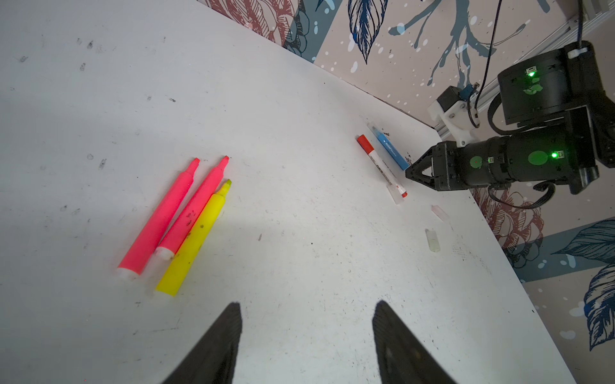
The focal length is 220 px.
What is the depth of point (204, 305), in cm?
18.4
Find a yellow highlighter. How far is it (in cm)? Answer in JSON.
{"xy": [169, 284], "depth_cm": 16.8}
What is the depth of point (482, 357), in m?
0.334
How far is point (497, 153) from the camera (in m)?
0.267
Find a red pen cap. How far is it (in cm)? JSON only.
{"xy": [362, 139], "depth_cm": 44.6}
